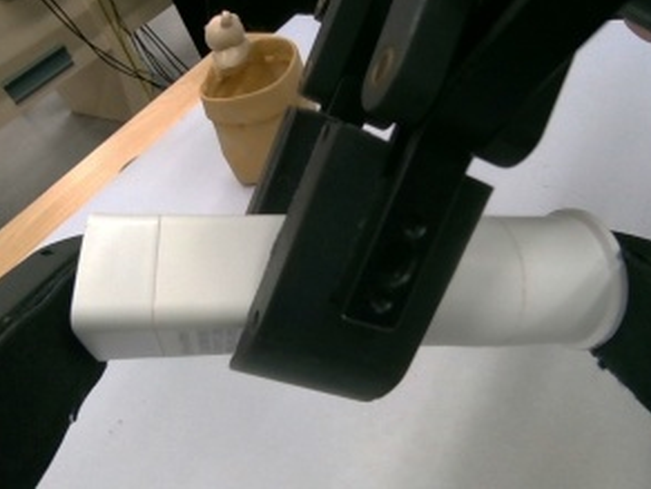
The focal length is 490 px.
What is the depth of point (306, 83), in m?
0.106
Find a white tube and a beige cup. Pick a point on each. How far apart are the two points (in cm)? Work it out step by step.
White tube: pixel (172, 271), depth ≈ 7.3 cm
Beige cup: pixel (244, 110), depth ≈ 29.6 cm
Offset in the image plane ≈ 7.6 cm
Depth offset = 29.6 - 7.3 = 22.3 cm
Total distance = sqrt(offset in the image plane^2 + depth offset^2) = sqrt(7.6^2 + 22.3^2) = 23.6 cm
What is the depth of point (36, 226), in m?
0.427
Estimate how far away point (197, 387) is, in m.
0.250
